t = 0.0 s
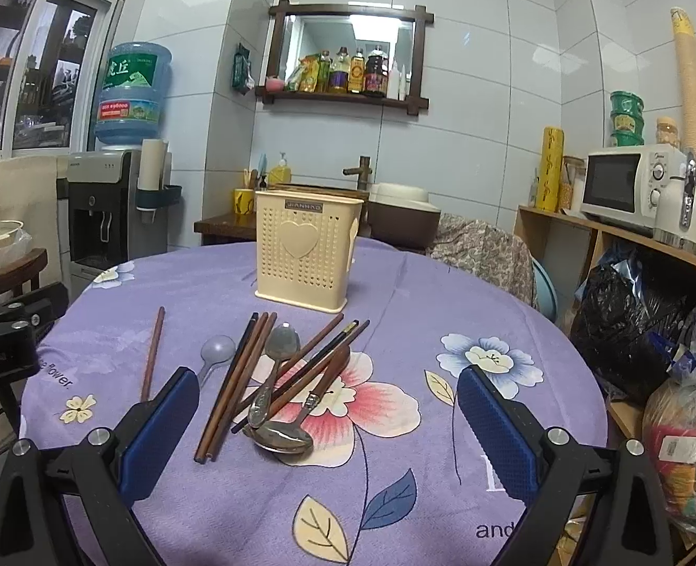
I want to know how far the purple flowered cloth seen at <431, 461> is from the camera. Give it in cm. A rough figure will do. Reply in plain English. I'd estimate 21 centimetres.
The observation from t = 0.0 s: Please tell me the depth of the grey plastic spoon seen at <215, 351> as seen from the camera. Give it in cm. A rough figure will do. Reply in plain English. 30 centimetres.
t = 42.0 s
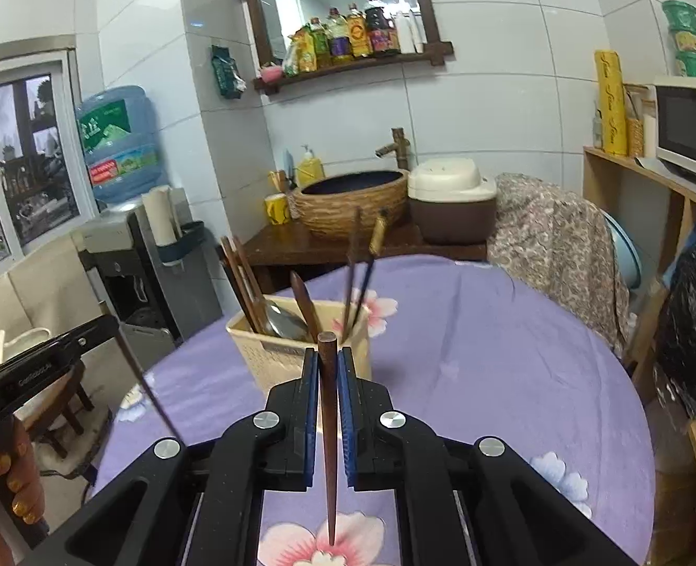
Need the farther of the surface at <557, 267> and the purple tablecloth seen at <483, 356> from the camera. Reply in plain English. The surface at <557, 267> is more distant.
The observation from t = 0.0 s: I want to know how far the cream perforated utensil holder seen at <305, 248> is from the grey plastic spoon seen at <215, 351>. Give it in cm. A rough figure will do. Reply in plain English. roughly 19 centimetres
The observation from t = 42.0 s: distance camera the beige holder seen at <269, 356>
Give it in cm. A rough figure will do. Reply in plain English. Around 32 centimetres.
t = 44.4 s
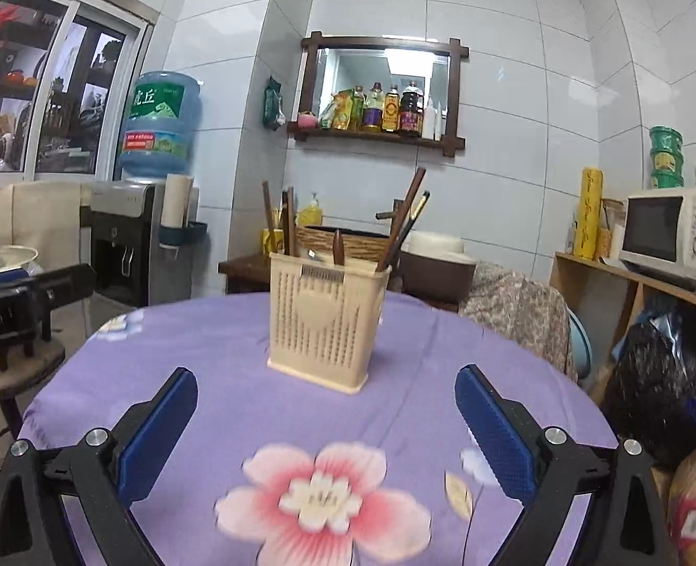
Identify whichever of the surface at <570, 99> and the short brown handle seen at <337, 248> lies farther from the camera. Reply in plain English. The surface at <570, 99> is more distant.
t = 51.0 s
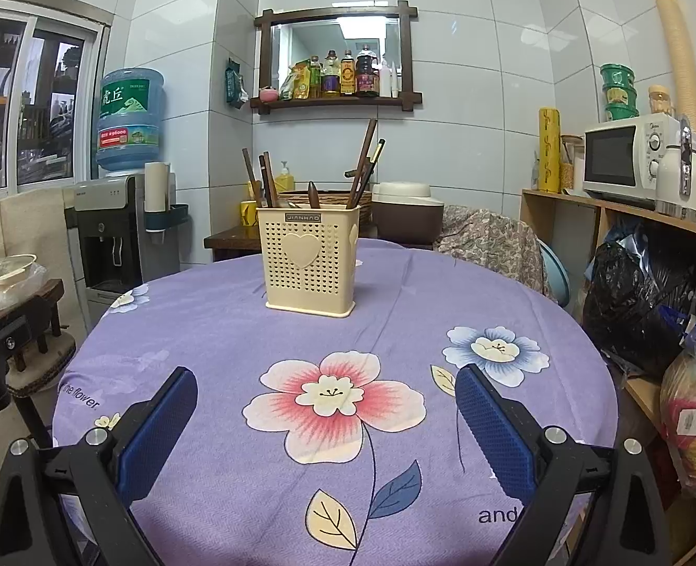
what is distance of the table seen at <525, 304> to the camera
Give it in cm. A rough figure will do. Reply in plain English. 50 centimetres, roughly.
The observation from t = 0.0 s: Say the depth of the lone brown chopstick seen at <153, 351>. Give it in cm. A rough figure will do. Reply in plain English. I'd say 28 centimetres.
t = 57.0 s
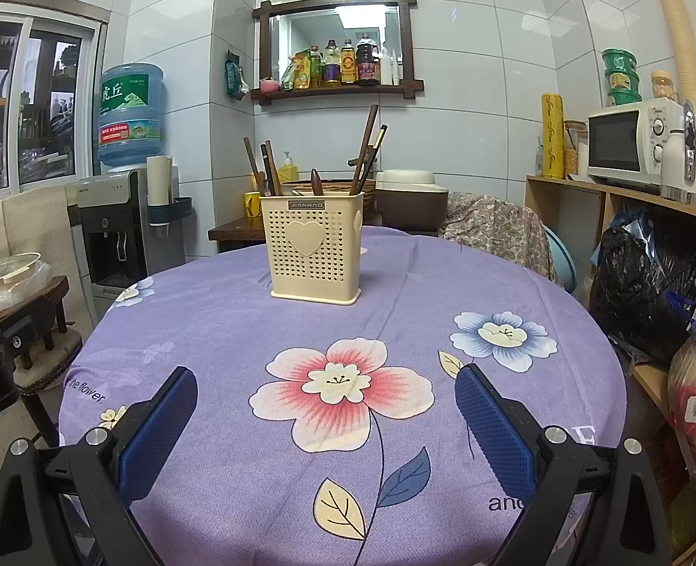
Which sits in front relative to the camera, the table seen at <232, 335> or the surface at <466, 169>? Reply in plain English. I'd say the table seen at <232, 335>.
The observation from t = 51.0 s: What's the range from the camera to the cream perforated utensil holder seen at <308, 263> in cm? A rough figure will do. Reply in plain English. Looks like 45 centimetres.
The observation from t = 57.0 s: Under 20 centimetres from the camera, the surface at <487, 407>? yes
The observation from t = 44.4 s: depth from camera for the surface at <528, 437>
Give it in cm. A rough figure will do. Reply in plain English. 7 centimetres or so.
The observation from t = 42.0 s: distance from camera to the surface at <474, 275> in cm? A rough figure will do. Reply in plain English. Roughly 61 centimetres.
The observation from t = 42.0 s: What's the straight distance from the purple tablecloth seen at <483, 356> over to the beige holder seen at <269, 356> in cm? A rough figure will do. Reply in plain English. They're about 30 centimetres apart.
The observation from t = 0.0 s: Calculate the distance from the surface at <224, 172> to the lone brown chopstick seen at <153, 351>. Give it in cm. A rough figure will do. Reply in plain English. Around 107 centimetres, point to point.
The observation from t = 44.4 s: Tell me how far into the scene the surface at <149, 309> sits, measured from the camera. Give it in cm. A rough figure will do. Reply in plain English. It's roughly 50 centimetres from the lens.
